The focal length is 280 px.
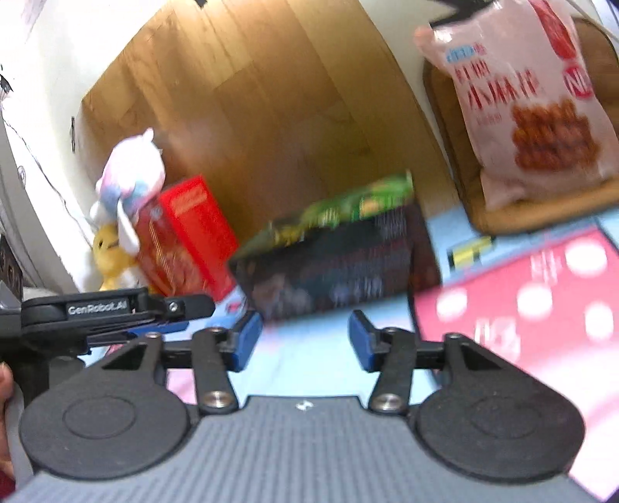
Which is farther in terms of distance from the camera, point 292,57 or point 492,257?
point 292,57

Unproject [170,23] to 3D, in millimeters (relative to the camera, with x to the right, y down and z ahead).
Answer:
(-238, -403, 361)

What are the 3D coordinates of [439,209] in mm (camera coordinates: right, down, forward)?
(198, -56, 384)

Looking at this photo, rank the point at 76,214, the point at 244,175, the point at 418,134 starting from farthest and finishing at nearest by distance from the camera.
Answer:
the point at 76,214 > the point at 244,175 > the point at 418,134

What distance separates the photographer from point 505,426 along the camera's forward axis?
3.8cm

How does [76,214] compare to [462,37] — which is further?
[76,214]

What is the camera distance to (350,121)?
37.1cm

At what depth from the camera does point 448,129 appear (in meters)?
0.34

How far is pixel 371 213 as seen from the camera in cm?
22.6

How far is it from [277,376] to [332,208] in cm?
21.9

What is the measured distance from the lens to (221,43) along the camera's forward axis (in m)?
0.36

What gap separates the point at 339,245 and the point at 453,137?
24.8 centimetres

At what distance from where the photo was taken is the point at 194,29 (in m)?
0.36

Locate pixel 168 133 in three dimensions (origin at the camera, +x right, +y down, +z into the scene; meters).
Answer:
(-0.257, -0.220, 0.484)

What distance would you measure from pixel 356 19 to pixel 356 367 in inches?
15.76

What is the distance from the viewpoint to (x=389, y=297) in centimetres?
25.2

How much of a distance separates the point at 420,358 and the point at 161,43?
594 millimetres

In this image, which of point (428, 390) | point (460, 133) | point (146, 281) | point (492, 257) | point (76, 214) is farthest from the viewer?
point (76, 214)

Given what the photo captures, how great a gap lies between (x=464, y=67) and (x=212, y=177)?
1.429 feet

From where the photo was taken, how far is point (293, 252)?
26.4 centimetres

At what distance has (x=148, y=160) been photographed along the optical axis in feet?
1.49

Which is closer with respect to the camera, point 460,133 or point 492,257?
point 492,257

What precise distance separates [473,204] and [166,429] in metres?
0.39
